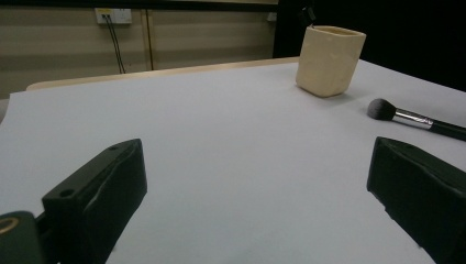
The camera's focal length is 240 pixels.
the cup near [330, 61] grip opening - 9.4 cm.
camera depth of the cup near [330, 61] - 39.1 cm.
